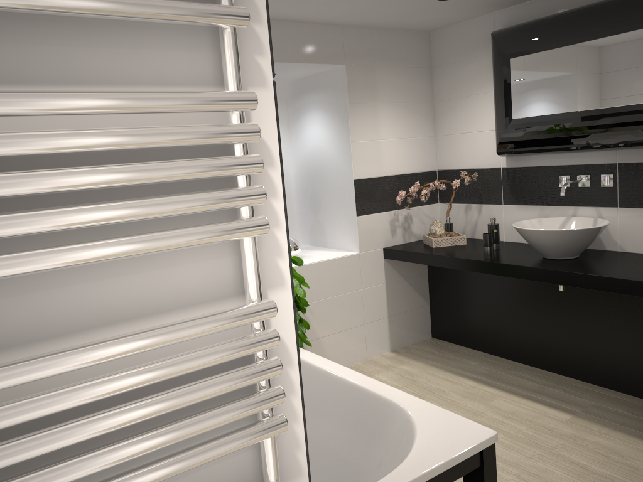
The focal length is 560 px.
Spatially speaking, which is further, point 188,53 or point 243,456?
point 243,456

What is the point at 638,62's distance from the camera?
3.03m

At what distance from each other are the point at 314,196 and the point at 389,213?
0.65 meters

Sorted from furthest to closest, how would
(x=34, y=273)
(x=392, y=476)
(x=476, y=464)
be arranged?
(x=476, y=464), (x=392, y=476), (x=34, y=273)

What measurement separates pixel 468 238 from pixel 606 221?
120 cm

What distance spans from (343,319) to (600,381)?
1.75 m

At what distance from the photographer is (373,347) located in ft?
14.3

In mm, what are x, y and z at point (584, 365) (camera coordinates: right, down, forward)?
(1706, 928, 3613)

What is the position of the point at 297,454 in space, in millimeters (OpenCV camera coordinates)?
(-31, 301, 722)

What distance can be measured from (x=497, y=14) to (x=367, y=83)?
1037 mm

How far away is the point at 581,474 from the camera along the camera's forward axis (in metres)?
2.64

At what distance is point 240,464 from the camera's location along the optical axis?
0.67 meters

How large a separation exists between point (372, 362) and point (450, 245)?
1.08m

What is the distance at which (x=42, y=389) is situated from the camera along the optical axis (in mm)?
544

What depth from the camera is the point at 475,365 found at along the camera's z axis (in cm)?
405

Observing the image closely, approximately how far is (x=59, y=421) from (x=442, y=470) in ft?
4.39

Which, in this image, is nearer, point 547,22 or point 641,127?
point 641,127

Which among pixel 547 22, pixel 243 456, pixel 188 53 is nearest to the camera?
pixel 188 53

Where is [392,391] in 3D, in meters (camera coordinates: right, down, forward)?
(0.27, 0.65, 2.14)

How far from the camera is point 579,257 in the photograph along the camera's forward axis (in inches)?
135

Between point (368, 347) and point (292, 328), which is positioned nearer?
point (292, 328)

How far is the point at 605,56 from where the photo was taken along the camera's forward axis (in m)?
3.17

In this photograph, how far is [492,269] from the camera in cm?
352
